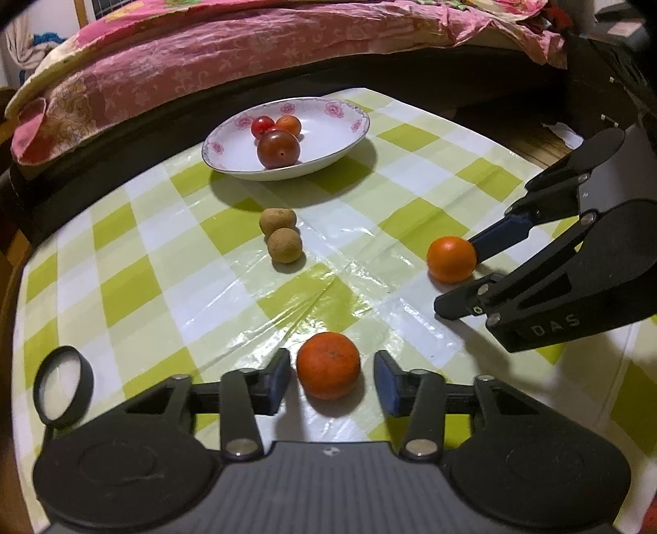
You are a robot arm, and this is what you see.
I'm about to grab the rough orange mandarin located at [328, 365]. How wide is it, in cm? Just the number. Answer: 3.2
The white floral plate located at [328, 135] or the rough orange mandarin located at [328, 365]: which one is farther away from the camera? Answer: white floral plate
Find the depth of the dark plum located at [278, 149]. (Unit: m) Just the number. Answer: 0.262
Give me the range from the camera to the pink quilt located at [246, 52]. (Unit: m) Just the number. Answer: 0.316
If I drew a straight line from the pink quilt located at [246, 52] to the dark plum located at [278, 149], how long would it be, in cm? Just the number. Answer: 20.8
